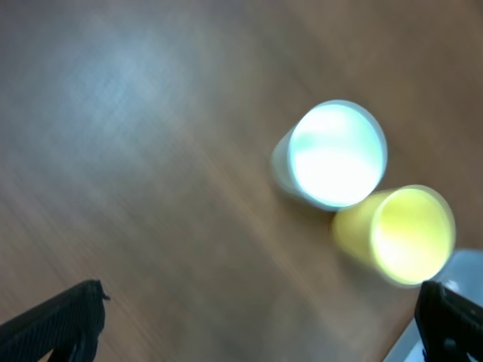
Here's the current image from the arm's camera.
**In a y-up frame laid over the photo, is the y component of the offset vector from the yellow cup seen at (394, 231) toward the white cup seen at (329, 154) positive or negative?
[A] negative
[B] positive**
B

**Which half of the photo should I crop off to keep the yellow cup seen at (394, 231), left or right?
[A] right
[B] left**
B

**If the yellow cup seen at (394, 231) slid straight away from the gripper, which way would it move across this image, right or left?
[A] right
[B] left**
A

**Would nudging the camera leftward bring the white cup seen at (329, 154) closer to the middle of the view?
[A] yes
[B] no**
B

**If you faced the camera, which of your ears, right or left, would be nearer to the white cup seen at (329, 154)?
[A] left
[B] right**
A

